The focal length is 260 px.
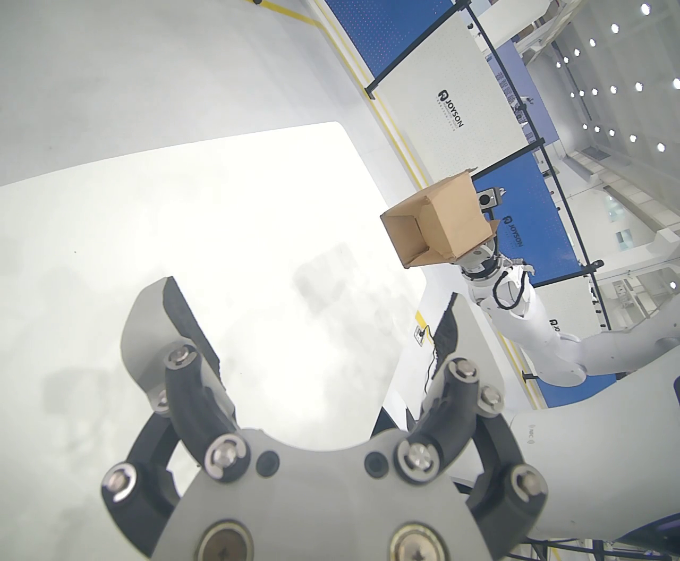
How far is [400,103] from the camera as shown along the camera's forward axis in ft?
8.969

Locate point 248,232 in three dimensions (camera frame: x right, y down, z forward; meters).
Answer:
(-0.125, -0.085, 0.412)

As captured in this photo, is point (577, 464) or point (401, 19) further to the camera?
point (401, 19)

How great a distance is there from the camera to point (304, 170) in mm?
565

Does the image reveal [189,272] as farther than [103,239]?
Yes

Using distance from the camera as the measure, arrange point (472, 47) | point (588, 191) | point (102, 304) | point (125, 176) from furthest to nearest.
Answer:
point (588, 191) > point (472, 47) > point (125, 176) > point (102, 304)

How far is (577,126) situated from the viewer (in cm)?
363.4

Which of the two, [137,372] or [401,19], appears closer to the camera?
[137,372]

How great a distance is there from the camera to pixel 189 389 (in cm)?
7.0

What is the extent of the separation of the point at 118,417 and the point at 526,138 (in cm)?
332.9

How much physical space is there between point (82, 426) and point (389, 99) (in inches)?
138.22

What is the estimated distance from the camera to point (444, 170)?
2.846 meters

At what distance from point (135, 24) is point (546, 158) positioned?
324.2 cm

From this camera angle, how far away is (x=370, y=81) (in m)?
2.770

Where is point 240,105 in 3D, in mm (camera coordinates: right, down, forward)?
(-468, -1000, 1373)

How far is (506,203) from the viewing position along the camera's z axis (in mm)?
2666

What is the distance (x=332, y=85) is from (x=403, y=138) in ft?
3.558

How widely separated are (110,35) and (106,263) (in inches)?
56.00

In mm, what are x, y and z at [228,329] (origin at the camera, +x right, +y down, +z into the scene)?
(-130, 59, 343)

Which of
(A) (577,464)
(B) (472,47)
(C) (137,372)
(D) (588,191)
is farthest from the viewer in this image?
(D) (588,191)

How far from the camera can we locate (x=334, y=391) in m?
0.449

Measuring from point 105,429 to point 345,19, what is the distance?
3.806 meters

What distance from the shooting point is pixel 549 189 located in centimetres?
240.4
